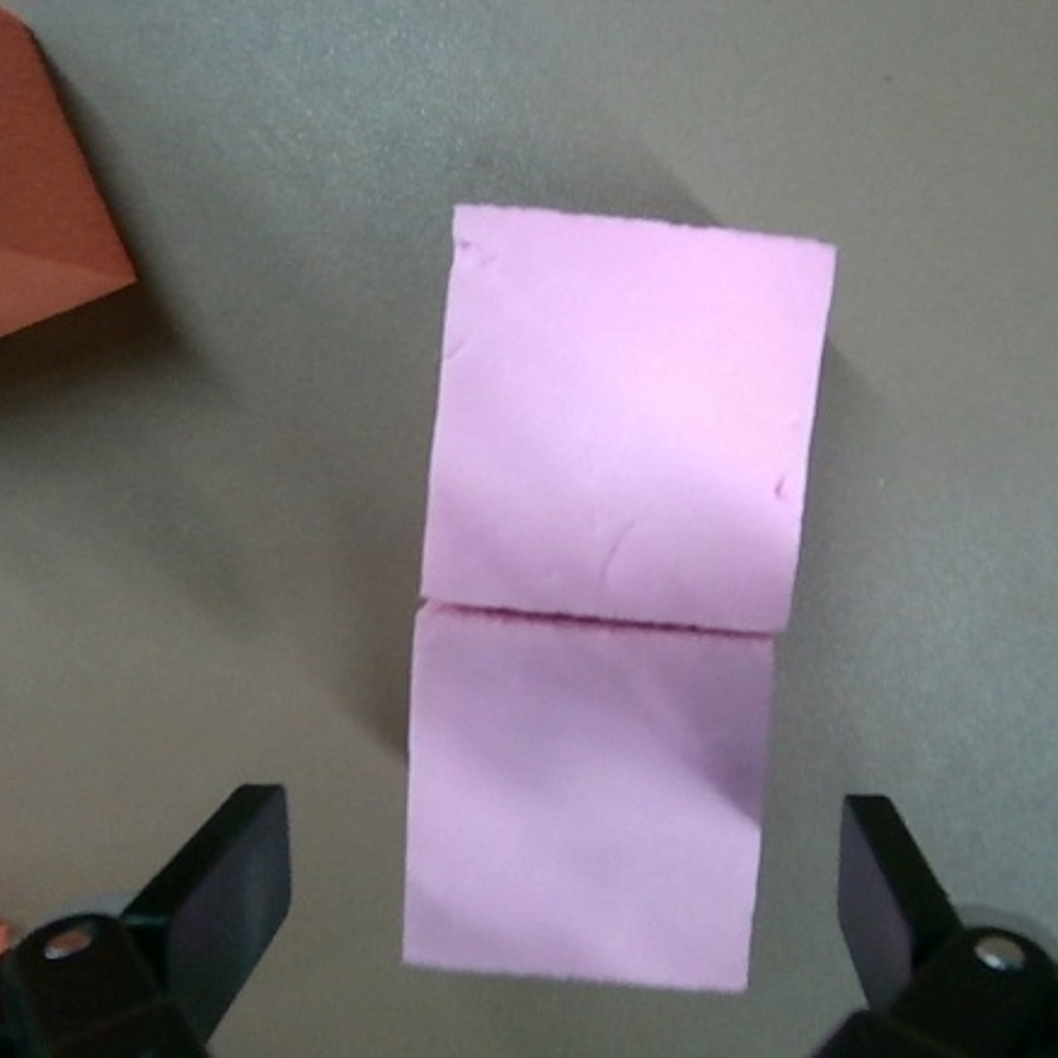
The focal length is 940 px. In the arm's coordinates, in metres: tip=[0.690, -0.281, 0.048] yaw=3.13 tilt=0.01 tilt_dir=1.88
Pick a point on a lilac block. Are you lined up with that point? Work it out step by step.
Lilac block: pixel (587, 756)
Spot straight below the gripper: (566, 842)
Error right in the image ≈ 0.005 m
Error up in the image ≈ 0.019 m
Image right, in the arm's axes = (cos(yaw), sin(yaw)) = (cos(3.13), sin(3.13)) = (-1.000, 0.012)
Image up, in the arm's axes = (-sin(yaw), cos(yaw)) = (-0.012, -1.000)
Move = error right * image right + error up * image up = 0.005 * (-1.000, 0.012) + 0.019 * (-0.012, -1.000) = (-0.005, -0.019) m
Target = tip + move = (0.690, -0.281) + (-0.005, -0.019) = (0.685, -0.300) m
Distance to move = sqrt((-0.005)^2 + (-0.019)^2) = 0.01965 m
Lined up (within 0.02 m)? 0.01965 < 0.02, so yes
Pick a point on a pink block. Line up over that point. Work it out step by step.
Pink block: pixel (630, 369)
Spot straight below the gripper: (566, 842)
Error right in the image ≈ 0.013 m
Error up in the image ≈ 0.082 m
Image right, in the arm's axes = (cos(yaw), sin(yaw)) = (cos(3.13), sin(3.13)) = (-1.000, 0.012)
Image up, in the arm's axes = (-sin(yaw), cos(yaw)) = (-0.012, -1.000)
Move = error right * image right + error up * image up = 0.013 * (-1.000, 0.012) + 0.082 * (-0.012, -1.000) = (-0.014, -0.082) m
Target = tip + move = (0.690, -0.281) + (-0.014, -0.082) = (0.676, -0.363) m
Distance to move = sqrt((-0.014)^2 + (-0.082)^2) = 0.083 m
Lined up already (within 0.02 m)? 0.083 >= 0.02, so no
